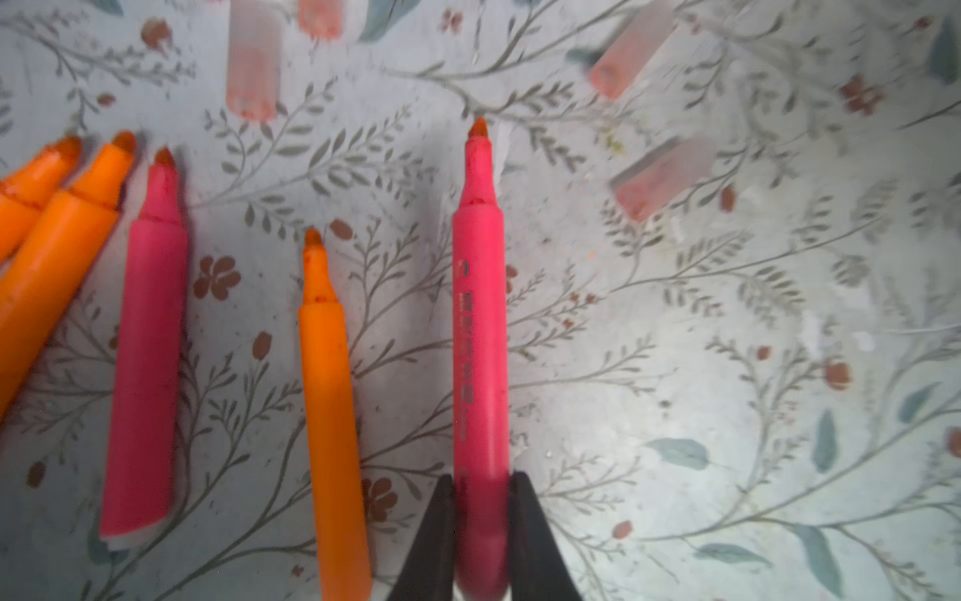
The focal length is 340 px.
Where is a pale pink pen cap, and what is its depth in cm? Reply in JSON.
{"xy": [255, 21], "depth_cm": 13.2}
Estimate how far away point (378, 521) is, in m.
0.12
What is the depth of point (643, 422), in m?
0.13
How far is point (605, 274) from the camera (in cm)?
13.4
